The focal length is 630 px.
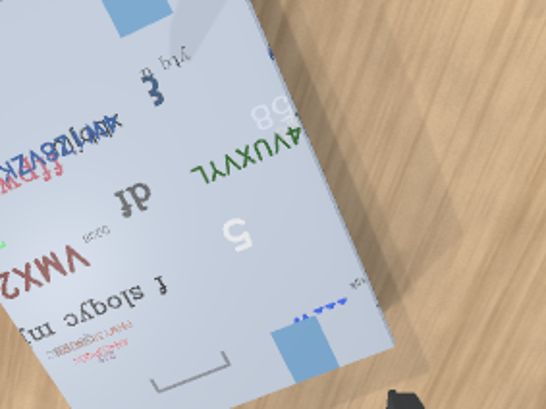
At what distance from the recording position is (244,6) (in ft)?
0.611

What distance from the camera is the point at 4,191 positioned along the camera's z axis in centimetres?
20.3

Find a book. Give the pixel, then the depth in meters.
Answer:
(120, 155), 0.200 meters

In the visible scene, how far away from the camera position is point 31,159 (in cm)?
19.9

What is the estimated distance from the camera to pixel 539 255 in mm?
245

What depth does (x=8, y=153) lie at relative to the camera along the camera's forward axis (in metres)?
0.198

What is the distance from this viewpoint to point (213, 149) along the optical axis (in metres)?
0.201

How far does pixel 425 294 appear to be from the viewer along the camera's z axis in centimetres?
24.9
